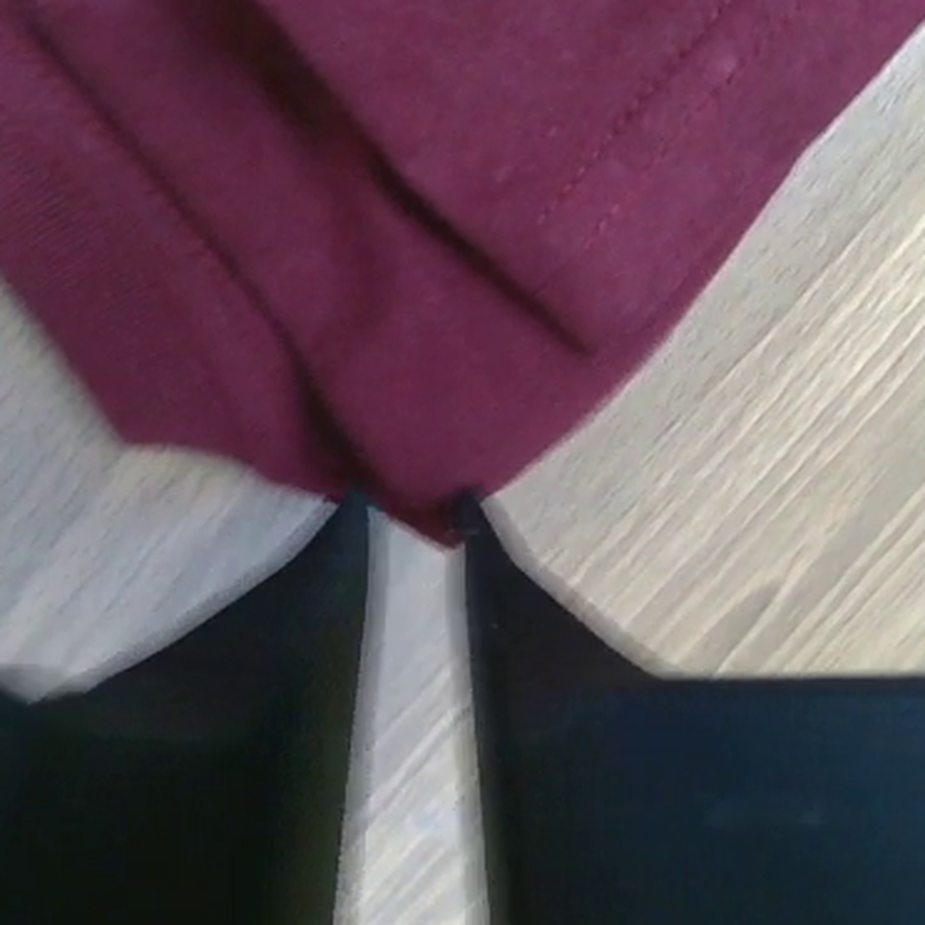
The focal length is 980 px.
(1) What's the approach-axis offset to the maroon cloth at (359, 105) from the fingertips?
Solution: About 1.2 inches along the axis.
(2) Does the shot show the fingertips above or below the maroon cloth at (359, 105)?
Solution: In the shot, the fingertips are below the maroon cloth at (359, 105).
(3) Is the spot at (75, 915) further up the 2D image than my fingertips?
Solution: No.
